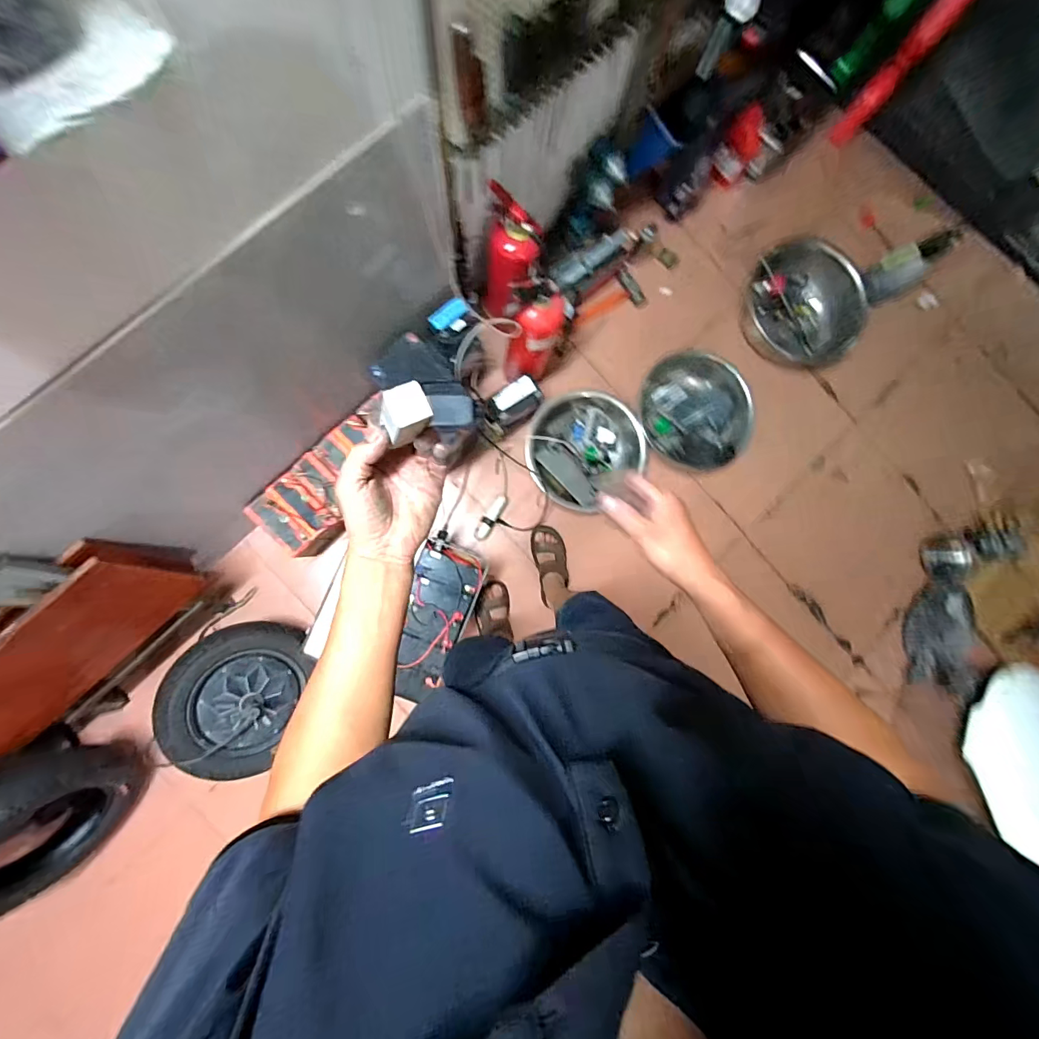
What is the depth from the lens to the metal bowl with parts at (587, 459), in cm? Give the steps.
Edges: (587, 390), (587, 514)
Real span across the line of sight ≈ 38.5 cm
Span in pixels = 514 - 390 = 124 px
Focal length ≈ 440 px
Distance = focal length × real span / span in pixels = 440 × 38.5 / 124 = 136.6 cm
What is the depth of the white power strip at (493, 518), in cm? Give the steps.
Edges: (506, 497), (475, 539)
Real span across the line of sight ≈ 16.3 cm
Span in pixels = √((506 - 475)² + (539 - 497)²) = 52 px
Distance = focal length × real span / span in pixels = 440 × 16.3 / 52 = 137.9 cm
